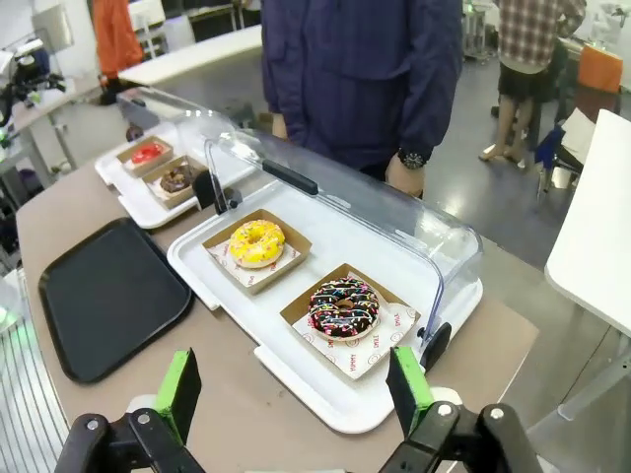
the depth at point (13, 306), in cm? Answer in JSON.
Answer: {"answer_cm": 65}
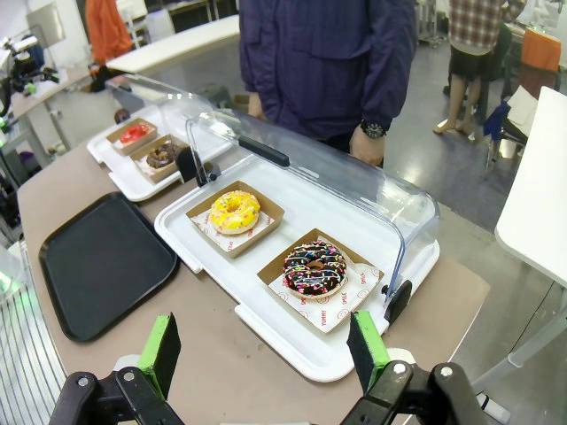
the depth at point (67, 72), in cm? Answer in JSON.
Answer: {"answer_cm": 178}
